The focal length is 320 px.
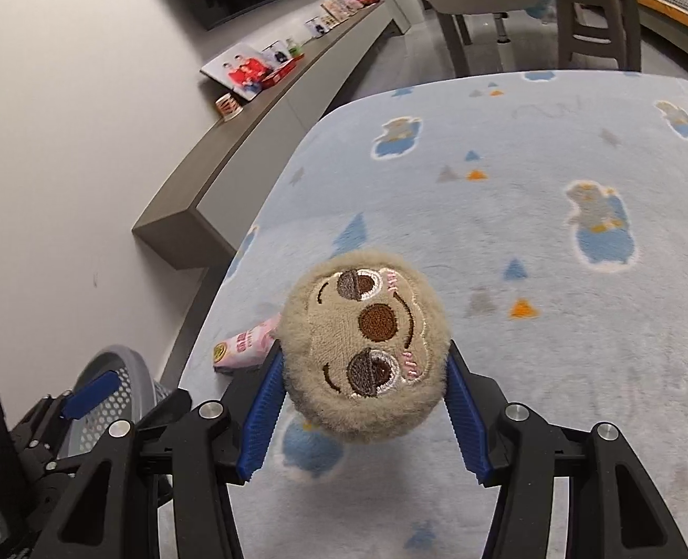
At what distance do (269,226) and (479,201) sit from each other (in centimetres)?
21.4

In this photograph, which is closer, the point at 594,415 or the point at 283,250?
the point at 594,415

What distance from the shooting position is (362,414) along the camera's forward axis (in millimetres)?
98

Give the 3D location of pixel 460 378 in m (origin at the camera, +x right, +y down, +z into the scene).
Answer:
(0.036, 0.031, 0.093)

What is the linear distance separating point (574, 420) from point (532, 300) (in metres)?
0.08

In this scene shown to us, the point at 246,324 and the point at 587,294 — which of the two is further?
the point at 246,324

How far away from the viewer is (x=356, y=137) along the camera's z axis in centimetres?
37.3

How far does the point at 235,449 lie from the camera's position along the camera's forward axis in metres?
0.07

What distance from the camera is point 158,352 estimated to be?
0.85 m

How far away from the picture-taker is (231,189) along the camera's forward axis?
29.53 inches

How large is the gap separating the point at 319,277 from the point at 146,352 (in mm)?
927

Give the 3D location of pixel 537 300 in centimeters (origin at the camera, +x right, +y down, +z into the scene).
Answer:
(11.8, 1.4, 17.3)

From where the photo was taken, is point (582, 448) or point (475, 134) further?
point (475, 134)

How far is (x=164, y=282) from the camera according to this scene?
886 millimetres

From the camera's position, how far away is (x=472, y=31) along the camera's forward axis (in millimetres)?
1783

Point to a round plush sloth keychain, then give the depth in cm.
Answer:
(366, 352), 10.4 cm

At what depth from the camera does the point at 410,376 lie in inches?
3.96

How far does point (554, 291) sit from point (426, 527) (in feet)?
0.52
